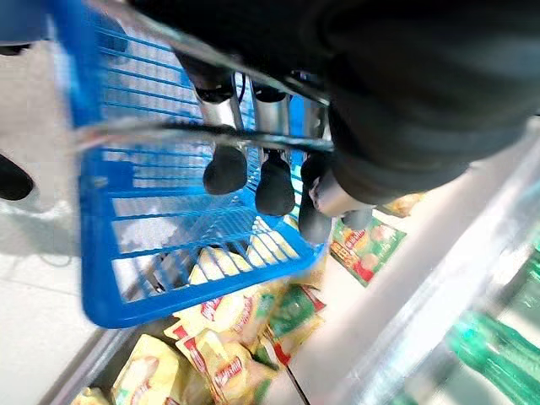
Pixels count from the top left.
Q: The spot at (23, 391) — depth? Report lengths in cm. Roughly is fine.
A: 72 cm.
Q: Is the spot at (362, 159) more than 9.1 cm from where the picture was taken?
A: No.
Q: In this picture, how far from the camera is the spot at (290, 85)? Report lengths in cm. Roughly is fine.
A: 10 cm.
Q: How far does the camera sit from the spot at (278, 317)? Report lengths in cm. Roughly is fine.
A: 60 cm.
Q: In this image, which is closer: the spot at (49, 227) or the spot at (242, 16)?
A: The spot at (242, 16).
